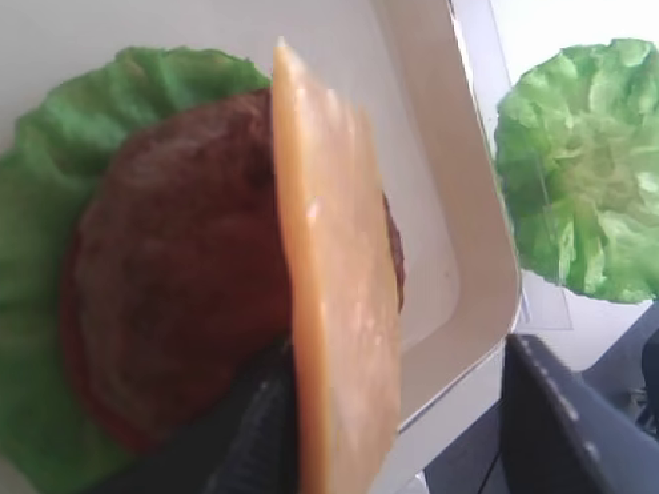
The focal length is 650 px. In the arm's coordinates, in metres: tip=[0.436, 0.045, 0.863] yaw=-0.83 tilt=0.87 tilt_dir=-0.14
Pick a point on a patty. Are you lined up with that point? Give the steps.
Patty: pixel (176, 305)
Where the gripper would land if it went straight down: (186, 339)
Error right in the picture ≈ -0.025 m
Error up in the picture ≈ 0.010 m
Picture right, in the arm's axes = (cos(yaw), sin(yaw)) = (cos(-0.83), sin(-0.83)) = (0.675, -0.738)
Picture up, in the arm's axes = (-sin(yaw), cos(yaw)) = (0.738, 0.675)
Move = error right · picture right + error up · picture up = -0.025 · (0.675, -0.738) + 0.010 · (0.738, 0.675) = (-0.009, 0.025) m
Target = tip + move = (0.436, 0.045) + (-0.009, 0.025) = (0.427, 0.070) m
Distance to move = √((-0.009)² + 0.025²) = 0.027 m
Lined up (within 0.02 m)? 0.027 ≥ 0.02, so no
